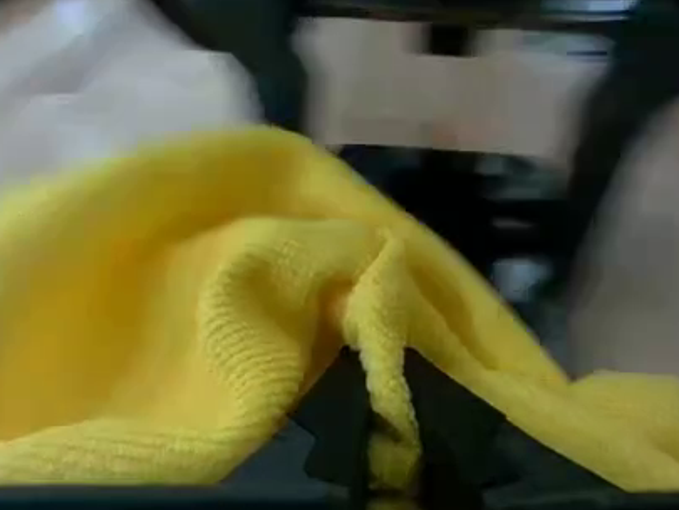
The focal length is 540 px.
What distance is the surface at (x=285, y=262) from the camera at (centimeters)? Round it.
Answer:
The camera is 10 centimeters from the surface at (x=285, y=262).
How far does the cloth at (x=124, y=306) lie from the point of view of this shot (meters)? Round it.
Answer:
I'd say 0.11 meters.
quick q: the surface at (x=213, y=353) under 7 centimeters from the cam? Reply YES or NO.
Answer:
NO.
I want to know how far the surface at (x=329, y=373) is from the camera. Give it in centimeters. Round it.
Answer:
I'd say 9 centimeters.
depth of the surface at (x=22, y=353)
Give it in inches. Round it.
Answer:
I'd say 4 inches.
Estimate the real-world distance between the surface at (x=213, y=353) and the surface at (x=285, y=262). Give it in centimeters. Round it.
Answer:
roughly 2 centimeters
